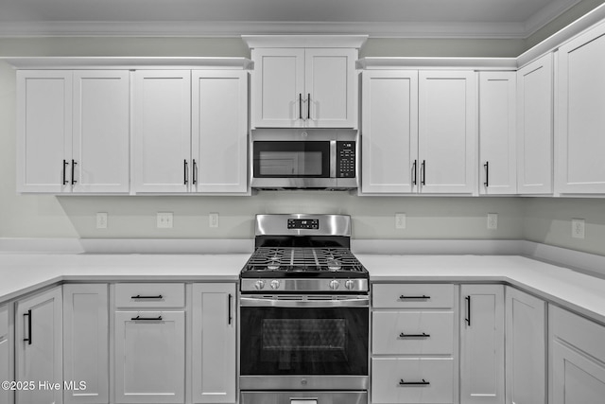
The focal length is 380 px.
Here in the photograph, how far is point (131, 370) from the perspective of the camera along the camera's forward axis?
7.18 ft

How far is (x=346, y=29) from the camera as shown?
286cm

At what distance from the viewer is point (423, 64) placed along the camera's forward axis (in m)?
2.57

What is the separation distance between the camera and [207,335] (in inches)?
86.3

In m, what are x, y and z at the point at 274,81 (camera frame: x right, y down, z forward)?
(-0.19, -0.81, 2.54)

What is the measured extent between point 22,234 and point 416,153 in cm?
303

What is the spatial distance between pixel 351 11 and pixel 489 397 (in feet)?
8.68

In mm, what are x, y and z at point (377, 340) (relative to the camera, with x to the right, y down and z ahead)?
(439, 805, 2191)

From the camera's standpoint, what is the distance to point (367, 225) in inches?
116

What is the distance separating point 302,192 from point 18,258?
209 centimetres

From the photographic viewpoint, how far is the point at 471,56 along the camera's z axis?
9.57 feet

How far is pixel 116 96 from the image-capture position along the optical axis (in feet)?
8.43

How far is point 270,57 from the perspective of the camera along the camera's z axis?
2535mm

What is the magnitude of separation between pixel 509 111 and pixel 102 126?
9.13ft

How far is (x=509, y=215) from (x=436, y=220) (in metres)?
0.58

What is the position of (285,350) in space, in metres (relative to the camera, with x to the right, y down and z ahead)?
(-0.09, 0.84, 2.13)

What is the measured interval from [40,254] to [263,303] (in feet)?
6.34

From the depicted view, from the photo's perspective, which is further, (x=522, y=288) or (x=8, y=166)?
(x=8, y=166)

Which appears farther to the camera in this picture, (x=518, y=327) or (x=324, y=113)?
(x=324, y=113)

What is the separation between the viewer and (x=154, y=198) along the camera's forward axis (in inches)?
114

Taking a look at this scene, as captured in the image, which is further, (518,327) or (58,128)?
(58,128)
